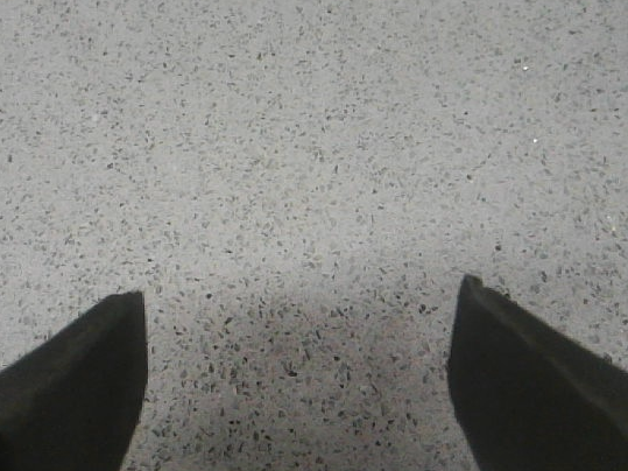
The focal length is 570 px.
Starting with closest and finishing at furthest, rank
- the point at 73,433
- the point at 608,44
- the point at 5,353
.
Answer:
1. the point at 73,433
2. the point at 5,353
3. the point at 608,44

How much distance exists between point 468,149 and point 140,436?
17.8 centimetres

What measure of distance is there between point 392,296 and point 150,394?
0.326ft

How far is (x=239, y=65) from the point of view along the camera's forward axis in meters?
0.275

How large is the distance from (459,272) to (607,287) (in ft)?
0.183

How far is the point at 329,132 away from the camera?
0.852 feet

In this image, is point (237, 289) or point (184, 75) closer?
point (237, 289)

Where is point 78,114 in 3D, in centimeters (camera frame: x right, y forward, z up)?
(-11.3, 26.9, 5.8)

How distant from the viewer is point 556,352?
0.291 ft

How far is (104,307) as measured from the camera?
105mm

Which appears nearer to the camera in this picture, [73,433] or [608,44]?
[73,433]

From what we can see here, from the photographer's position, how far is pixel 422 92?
26.5cm

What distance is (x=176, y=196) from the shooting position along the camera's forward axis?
0.825 feet

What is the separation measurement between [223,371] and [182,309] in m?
0.030

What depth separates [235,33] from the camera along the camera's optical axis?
28.2cm

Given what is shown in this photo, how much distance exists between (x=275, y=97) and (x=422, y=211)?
88 mm

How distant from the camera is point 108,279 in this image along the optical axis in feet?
0.786

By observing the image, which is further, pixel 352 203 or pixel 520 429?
pixel 352 203

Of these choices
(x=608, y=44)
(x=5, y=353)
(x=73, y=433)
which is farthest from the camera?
(x=608, y=44)

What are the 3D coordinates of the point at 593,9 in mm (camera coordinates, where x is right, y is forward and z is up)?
(135, 277, 109)

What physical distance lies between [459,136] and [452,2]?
0.077m

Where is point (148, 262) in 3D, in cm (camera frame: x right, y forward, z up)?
(-7.0, 24.1, -1.2)

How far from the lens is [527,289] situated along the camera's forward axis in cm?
23.1
